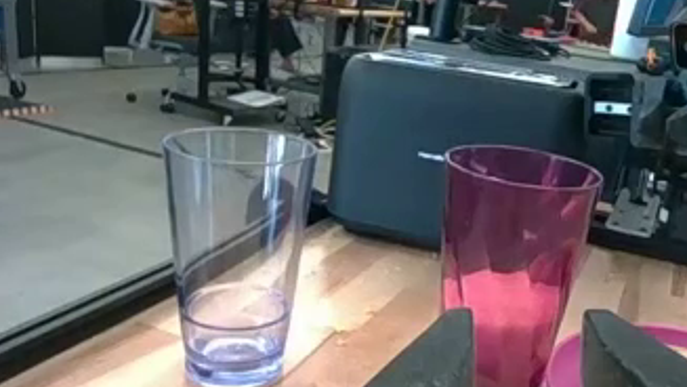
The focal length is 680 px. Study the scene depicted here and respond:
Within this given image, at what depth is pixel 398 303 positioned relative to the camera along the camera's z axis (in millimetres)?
554

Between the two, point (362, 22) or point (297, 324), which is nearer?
point (297, 324)

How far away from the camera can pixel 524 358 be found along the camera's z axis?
373 millimetres

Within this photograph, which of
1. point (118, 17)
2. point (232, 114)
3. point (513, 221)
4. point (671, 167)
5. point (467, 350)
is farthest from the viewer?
point (118, 17)

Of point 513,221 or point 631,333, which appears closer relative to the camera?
point 631,333

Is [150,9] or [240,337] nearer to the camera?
[240,337]

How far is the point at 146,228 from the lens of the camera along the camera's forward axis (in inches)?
112.23

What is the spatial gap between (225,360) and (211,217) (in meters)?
0.092

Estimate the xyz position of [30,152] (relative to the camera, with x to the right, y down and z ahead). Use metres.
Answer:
(-1.512, -0.196, 3.688)

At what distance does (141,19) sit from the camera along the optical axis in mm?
4891

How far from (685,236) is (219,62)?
473.7 centimetres

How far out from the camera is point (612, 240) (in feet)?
2.343

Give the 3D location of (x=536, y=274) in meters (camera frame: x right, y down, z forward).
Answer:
(0.103, 0.043, 0.352)

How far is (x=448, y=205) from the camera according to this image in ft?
1.224

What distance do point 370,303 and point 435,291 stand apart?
63mm

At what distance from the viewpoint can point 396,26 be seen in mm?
5299

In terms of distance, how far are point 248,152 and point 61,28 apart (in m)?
5.052

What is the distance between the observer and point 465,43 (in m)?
1.314

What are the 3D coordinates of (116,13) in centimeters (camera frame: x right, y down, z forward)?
(-157.3, -127.3, 525.1)

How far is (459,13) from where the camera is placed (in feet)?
4.253

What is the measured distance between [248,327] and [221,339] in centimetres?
1.7

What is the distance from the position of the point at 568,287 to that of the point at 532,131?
249 mm

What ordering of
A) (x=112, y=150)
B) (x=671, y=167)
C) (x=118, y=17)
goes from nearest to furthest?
(x=671, y=167)
(x=112, y=150)
(x=118, y=17)
